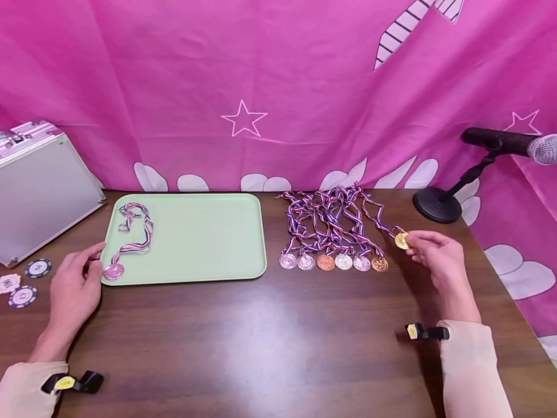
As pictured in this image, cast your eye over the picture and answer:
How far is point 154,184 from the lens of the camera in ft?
1.950

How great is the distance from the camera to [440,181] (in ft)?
2.454

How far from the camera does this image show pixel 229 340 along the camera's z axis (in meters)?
0.459

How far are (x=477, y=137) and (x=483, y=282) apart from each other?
33.5 cm

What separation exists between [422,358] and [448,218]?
36.9 centimetres

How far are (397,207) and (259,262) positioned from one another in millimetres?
412

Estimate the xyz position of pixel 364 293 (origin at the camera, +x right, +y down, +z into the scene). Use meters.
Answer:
(0.167, 0.182, 0.558)

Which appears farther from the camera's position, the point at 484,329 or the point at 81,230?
the point at 81,230

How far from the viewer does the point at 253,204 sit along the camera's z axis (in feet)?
2.075

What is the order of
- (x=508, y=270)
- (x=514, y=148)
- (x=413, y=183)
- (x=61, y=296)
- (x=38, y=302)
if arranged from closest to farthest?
(x=61, y=296), (x=38, y=302), (x=514, y=148), (x=508, y=270), (x=413, y=183)

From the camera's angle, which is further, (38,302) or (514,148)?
(514,148)

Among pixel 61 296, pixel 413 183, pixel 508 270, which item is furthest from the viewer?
pixel 413 183

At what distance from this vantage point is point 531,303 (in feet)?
1.851

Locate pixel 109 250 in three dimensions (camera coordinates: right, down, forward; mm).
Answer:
(-319, 87, 518)

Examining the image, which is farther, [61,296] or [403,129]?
[403,129]

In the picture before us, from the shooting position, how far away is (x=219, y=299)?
1.650 feet

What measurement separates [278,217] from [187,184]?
0.715 feet

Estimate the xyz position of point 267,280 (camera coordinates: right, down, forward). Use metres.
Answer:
(-0.022, 0.151, 0.543)

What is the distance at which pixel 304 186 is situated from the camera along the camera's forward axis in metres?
0.679

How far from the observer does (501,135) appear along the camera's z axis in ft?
1.749

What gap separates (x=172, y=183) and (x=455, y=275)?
565mm

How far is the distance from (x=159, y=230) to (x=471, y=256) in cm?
68.1

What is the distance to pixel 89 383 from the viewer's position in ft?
1.251
